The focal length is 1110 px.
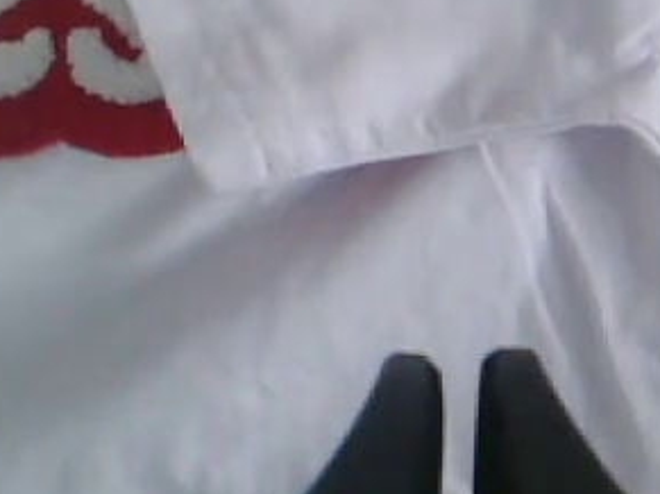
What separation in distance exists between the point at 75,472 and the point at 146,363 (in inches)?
1.14

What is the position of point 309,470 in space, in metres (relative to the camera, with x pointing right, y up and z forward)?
(-0.004, -0.051, 0.266)

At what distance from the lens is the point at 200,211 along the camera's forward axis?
0.261 metres

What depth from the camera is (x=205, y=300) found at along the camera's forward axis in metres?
0.264

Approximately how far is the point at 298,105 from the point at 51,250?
0.067 meters

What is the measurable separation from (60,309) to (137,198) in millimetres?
31

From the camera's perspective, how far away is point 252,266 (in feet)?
0.854

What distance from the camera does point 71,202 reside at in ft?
0.874

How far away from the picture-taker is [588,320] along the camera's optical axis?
0.250m

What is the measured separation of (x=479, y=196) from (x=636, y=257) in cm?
3.8

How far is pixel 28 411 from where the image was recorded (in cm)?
27.3

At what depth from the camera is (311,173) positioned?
25.2 cm

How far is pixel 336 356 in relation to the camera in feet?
0.852

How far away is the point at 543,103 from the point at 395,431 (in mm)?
159

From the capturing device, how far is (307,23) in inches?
9.77

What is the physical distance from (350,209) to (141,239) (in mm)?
49

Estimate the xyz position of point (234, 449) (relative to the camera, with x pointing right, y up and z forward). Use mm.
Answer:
(-21, -46, 268)

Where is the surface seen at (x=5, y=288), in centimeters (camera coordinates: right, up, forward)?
(-7.4, -0.9, 27.2)
